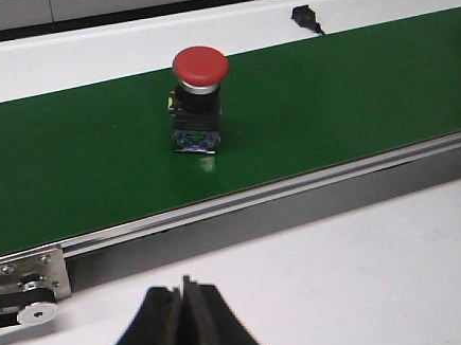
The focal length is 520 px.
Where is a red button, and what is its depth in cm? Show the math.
Position in the image: (200, 66)
Edge pixels: (173, 66), (228, 66)
Size in pixels = 228 - 173 = 55 px
Actual size ~ 3.6 cm
Distance = focal length * actual size / size in pixels = 520 * 3.6 / 55 = 34.0 cm
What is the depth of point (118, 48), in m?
0.588
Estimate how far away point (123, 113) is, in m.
0.423
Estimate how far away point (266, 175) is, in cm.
38.4
